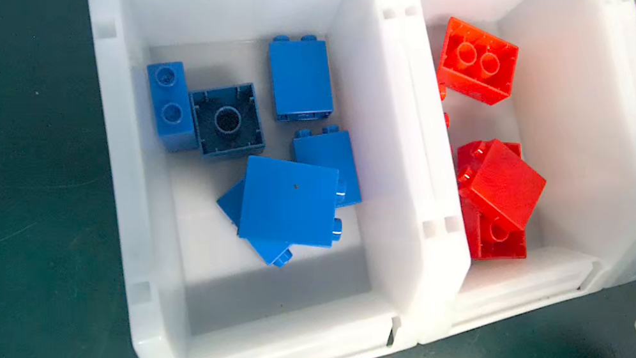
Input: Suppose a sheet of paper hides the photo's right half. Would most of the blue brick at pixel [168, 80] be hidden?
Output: No
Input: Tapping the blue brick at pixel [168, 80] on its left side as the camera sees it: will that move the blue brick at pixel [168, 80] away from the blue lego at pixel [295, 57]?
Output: No
